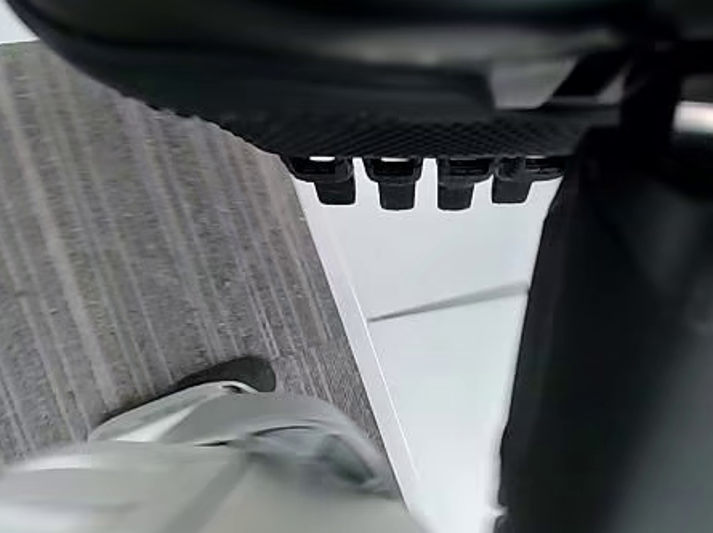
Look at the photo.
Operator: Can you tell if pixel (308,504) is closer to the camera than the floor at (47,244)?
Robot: yes
